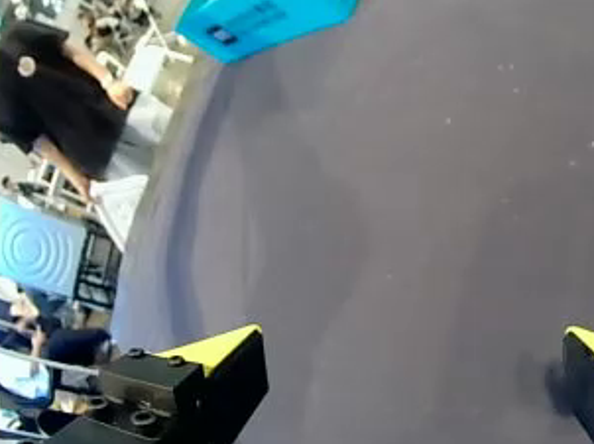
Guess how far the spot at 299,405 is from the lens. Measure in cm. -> 39.7 cm
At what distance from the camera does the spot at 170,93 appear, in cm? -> 201.7 cm
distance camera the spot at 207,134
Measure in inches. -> 29.5 in
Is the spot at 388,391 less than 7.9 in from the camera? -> no
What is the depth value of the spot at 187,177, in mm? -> 762 mm
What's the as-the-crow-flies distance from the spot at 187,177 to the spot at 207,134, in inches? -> 3.4 in
